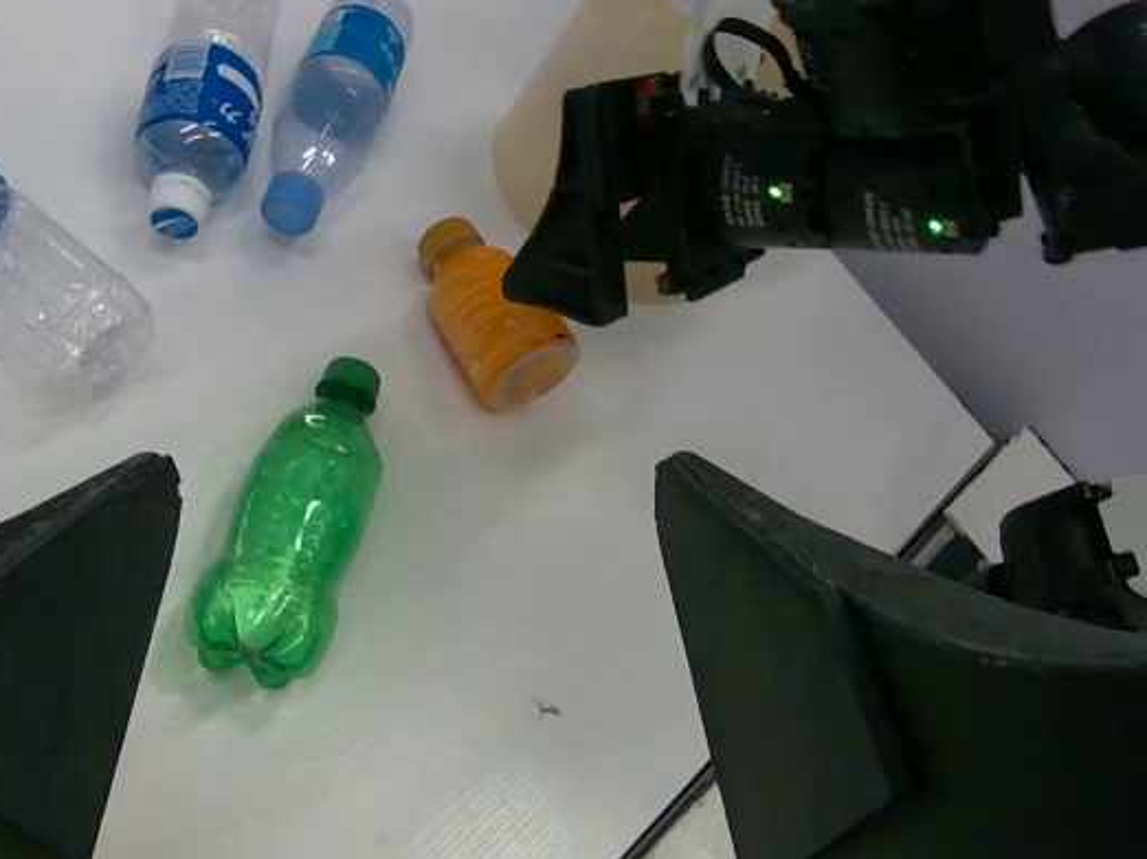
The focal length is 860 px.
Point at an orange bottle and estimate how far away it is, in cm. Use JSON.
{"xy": [515, 352], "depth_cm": 46.6}
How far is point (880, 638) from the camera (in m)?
0.071
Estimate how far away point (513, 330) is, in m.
0.470
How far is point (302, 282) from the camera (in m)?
0.501
